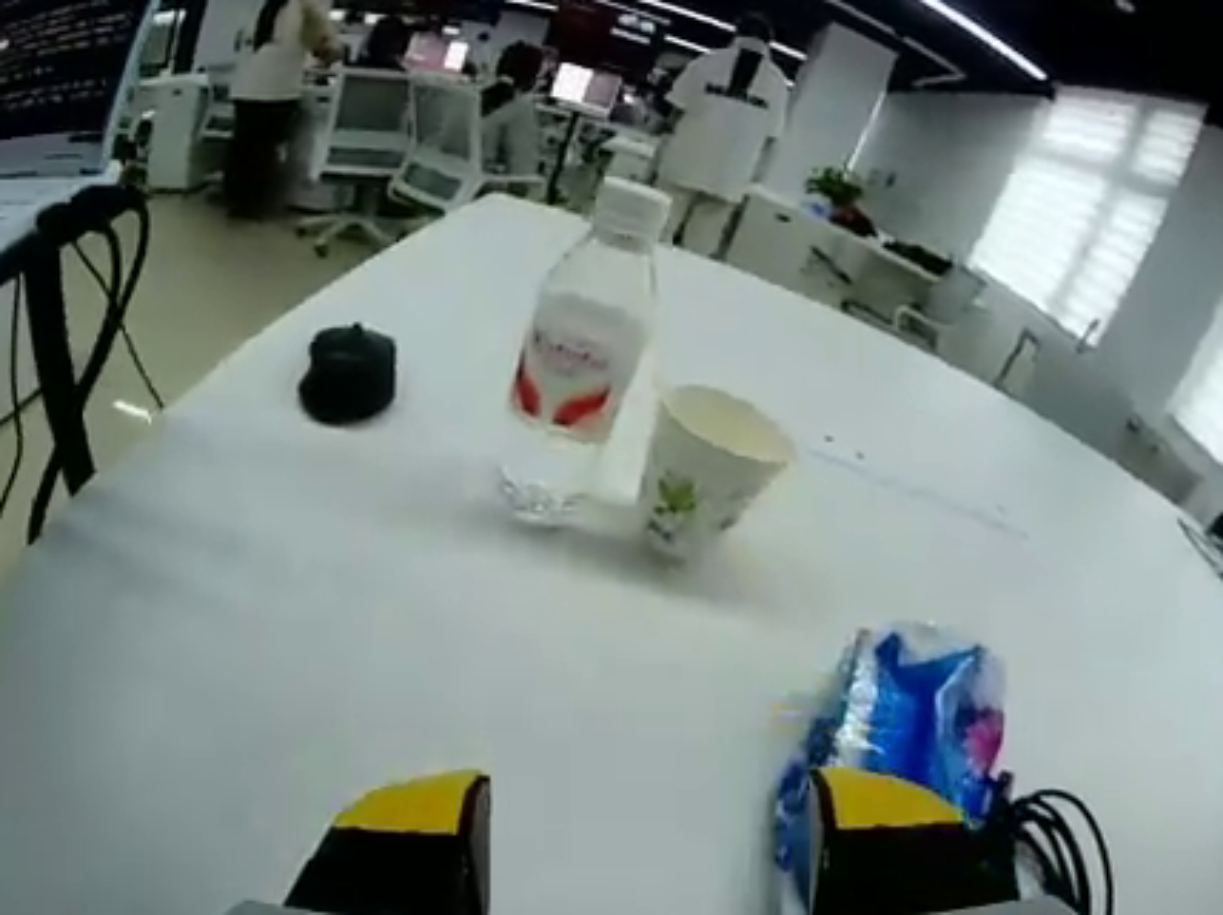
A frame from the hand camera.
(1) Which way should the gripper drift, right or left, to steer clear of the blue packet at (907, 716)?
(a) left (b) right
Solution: a
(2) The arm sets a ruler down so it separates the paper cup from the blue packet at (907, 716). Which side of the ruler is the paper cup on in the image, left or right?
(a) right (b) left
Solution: b
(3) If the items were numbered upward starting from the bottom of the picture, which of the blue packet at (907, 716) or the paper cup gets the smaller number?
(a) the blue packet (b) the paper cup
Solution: a
